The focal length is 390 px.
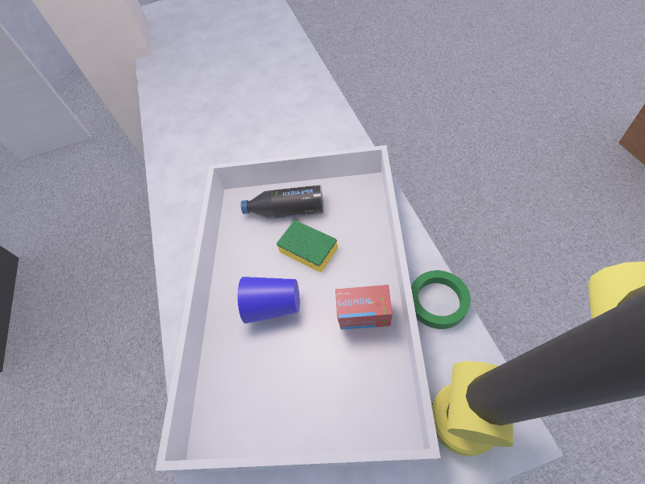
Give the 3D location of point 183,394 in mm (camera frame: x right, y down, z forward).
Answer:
(-227, 249, 634)

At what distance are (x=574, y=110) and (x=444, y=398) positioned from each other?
219.2cm

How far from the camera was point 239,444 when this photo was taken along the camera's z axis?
0.63 meters

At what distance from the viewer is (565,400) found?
318 millimetres

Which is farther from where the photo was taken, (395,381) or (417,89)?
(417,89)

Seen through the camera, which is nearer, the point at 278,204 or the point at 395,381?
the point at 395,381

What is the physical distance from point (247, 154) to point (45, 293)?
1570 mm

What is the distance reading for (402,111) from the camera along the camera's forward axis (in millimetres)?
2320

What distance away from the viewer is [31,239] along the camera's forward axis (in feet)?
6.98

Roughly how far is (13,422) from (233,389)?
151.6 centimetres

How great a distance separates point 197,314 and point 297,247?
22.7 centimetres

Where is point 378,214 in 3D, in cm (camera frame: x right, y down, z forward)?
(12.1, -5.8, 83.8)

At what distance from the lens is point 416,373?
23.65 inches

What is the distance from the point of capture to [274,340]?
71.3 centimetres

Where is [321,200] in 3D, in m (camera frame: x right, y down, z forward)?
(-0.003, -0.087, 0.817)

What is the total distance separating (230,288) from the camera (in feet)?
2.57

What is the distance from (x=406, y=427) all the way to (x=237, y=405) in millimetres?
281

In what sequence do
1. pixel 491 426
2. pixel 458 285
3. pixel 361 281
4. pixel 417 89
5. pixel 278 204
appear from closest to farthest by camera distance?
pixel 491 426, pixel 458 285, pixel 361 281, pixel 278 204, pixel 417 89

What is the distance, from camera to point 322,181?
91.1cm

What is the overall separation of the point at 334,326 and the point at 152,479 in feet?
3.88

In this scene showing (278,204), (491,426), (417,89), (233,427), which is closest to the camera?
(491,426)

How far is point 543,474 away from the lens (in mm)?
1276
